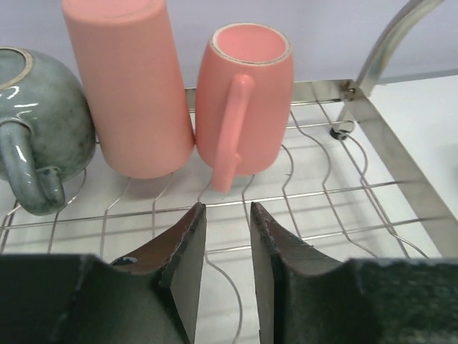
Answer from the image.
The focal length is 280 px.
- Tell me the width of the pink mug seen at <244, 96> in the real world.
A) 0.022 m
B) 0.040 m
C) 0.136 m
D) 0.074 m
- D)
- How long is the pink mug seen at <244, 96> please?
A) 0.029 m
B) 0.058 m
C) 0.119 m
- C)
